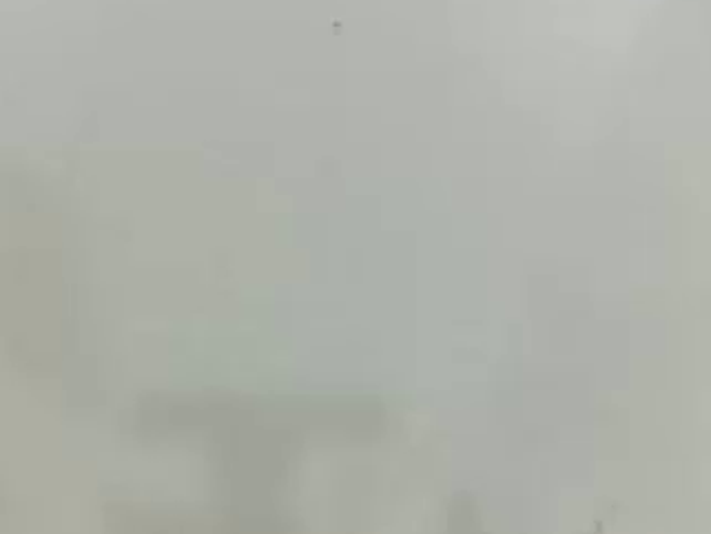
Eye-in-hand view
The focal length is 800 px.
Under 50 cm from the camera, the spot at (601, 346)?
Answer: Yes
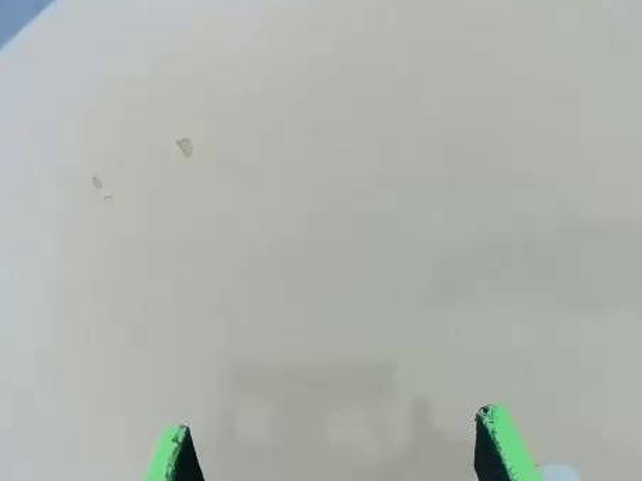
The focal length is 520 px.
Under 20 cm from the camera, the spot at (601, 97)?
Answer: No
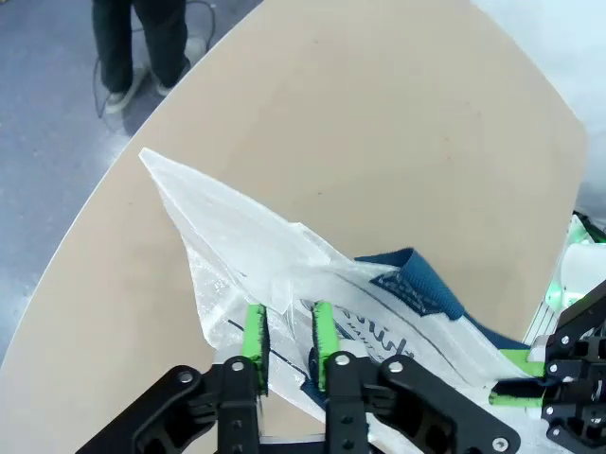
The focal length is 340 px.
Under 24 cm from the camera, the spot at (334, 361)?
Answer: Yes
